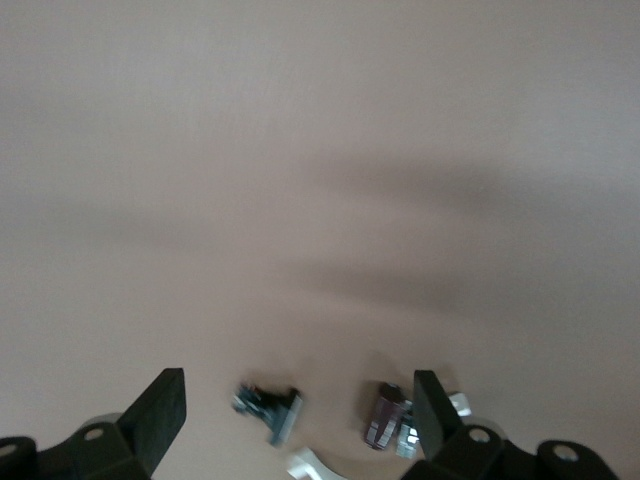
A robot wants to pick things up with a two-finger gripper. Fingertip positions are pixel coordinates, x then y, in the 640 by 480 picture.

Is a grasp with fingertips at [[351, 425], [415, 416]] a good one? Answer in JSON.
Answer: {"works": true}

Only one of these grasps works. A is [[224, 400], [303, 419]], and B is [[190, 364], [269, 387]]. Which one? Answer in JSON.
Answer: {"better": "A", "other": "slips"}

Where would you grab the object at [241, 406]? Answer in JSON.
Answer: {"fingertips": [[263, 433], [268, 386]]}

